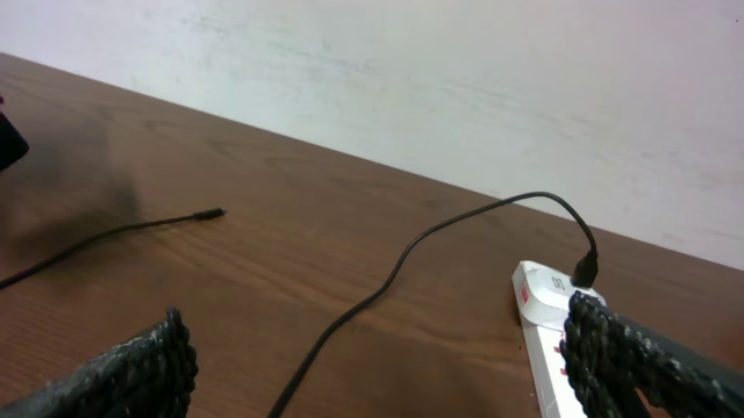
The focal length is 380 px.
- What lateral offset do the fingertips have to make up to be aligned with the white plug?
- 14.9 cm to the right, approximately.
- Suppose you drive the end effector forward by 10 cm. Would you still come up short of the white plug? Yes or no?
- yes
